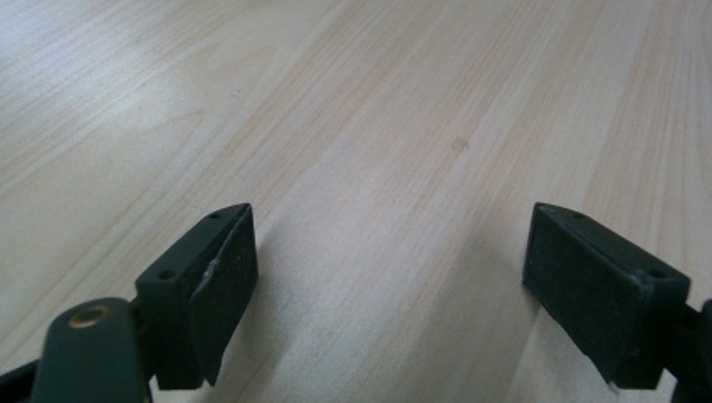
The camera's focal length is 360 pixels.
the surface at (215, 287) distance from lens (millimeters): 69
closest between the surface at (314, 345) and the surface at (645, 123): surface at (314, 345)
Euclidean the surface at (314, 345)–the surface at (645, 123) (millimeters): 140
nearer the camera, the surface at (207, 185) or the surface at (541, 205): surface at (541, 205)
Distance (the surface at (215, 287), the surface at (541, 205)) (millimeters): 76
